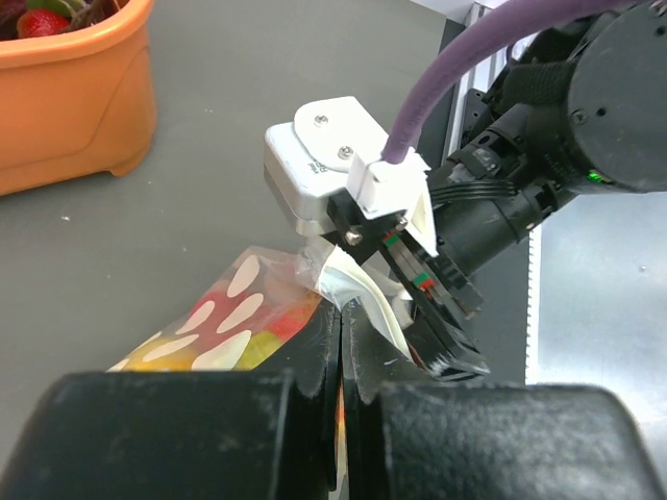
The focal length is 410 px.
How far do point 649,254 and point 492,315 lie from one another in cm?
25.7

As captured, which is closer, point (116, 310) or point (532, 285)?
point (116, 310)

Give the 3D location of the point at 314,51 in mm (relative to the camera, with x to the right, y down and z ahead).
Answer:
(-32, -258, 525)

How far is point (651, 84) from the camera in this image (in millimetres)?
123

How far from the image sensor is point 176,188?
399 mm

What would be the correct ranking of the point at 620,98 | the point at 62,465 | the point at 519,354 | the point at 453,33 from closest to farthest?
the point at 62,465 → the point at 620,98 → the point at 519,354 → the point at 453,33

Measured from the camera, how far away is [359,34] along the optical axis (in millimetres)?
561

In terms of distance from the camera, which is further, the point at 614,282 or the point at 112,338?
the point at 614,282

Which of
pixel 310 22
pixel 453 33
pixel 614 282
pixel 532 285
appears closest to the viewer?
pixel 532 285

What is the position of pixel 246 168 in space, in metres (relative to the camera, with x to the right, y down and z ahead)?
(-0.097, -0.086, 0.427)

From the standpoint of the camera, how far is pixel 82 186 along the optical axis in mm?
377

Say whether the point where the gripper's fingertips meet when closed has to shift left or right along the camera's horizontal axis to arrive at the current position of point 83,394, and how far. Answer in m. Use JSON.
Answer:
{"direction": "left", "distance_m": 0.023}

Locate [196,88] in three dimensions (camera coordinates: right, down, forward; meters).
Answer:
(-0.160, -0.183, 0.456)

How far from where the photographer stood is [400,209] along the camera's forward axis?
0.153 meters

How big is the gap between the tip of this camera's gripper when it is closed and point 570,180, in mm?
102

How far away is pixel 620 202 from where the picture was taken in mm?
534

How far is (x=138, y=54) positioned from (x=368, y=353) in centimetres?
30.3

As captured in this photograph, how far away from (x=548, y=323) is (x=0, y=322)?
1.641ft

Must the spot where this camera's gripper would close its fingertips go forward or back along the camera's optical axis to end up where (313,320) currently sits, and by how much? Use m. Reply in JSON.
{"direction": "back", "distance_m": 0.030}

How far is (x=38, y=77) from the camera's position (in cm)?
24.8

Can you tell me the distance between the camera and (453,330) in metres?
0.177

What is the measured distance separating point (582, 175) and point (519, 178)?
4.8 cm

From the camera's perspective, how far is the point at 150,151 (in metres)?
0.409

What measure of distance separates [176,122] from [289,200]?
1.115 feet

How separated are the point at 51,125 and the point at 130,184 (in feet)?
0.345

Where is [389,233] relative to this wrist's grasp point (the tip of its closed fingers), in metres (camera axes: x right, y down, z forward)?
(0.021, -0.026, 0.029)

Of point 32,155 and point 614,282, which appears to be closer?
point 32,155
